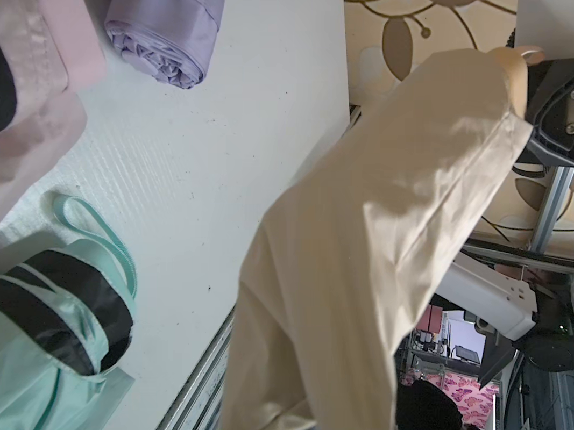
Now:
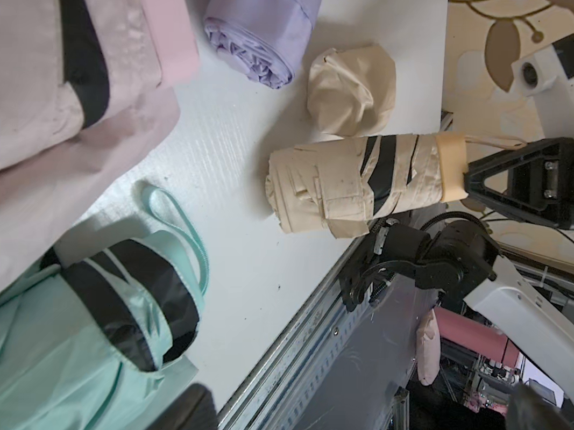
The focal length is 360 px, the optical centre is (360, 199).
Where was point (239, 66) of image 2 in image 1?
[146, 68]
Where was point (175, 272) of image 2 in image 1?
[102, 277]
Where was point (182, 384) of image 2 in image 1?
[120, 394]
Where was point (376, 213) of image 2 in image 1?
moved
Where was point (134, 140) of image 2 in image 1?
[44, 146]
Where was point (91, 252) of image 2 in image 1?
[4, 269]
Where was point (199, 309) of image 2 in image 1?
[132, 313]
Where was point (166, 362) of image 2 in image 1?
[104, 367]
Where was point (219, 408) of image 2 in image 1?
[160, 419]
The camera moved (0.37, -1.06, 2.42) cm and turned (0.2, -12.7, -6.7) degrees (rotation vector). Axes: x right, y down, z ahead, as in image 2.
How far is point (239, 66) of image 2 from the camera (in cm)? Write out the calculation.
Match in image 1: (146, 68)
Lens distortion: small, but non-square pixels can throw off triangulation
Depth by eye ≈ 21.4 cm
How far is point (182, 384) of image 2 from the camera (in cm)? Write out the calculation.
Match in image 1: (120, 394)
Lens distortion: small, but non-square pixels can throw off triangulation
Depth by eye ≈ 23.7 cm
